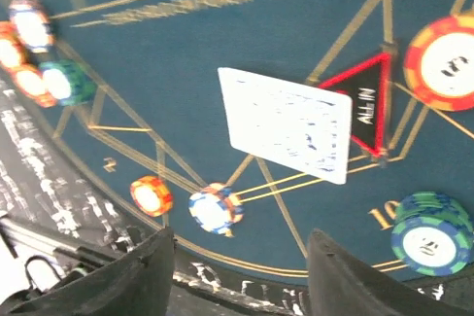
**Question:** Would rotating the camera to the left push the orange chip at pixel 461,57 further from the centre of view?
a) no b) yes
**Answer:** b

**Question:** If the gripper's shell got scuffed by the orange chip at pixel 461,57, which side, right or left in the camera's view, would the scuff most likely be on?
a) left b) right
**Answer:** b

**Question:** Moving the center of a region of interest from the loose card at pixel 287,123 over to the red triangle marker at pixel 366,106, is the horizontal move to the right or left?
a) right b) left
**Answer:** a

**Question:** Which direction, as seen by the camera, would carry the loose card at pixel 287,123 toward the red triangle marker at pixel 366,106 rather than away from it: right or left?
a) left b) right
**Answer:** b

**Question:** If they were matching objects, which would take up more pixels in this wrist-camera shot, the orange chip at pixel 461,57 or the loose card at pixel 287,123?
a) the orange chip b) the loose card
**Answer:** a

